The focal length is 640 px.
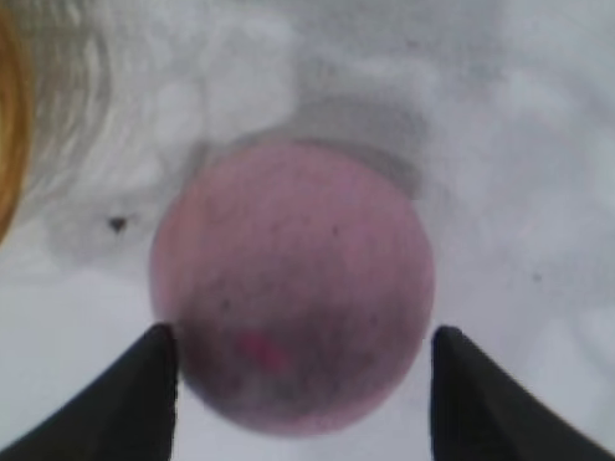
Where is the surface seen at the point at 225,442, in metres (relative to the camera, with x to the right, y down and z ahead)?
(-0.030, 0.078, 0.238)

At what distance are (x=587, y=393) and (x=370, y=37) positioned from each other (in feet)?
0.452

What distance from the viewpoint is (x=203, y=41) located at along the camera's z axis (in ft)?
0.617

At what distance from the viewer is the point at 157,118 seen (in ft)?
0.648

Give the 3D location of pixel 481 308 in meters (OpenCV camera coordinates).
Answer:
(0.057, 0.026, 0.210)

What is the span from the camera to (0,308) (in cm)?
22.7

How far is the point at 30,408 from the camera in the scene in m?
0.241

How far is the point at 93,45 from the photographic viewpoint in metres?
0.191

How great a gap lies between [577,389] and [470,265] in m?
0.058

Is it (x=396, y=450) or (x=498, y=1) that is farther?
(x=396, y=450)

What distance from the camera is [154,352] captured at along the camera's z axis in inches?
4.25

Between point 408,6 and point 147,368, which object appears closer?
point 147,368

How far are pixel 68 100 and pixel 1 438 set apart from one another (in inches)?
5.36

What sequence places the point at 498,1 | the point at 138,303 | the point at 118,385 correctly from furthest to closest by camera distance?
the point at 138,303 → the point at 498,1 → the point at 118,385

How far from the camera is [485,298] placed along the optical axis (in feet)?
0.685

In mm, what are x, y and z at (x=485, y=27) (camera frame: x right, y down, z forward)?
(50, -58, 180)

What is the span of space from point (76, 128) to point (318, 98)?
0.077 meters

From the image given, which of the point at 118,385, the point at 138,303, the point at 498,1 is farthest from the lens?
the point at 138,303

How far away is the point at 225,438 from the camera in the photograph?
0.237 metres

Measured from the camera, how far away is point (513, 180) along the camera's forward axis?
7.65 inches

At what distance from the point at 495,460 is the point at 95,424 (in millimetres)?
54

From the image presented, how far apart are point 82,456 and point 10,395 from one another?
18.4cm

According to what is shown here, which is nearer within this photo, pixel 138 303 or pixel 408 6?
pixel 408 6
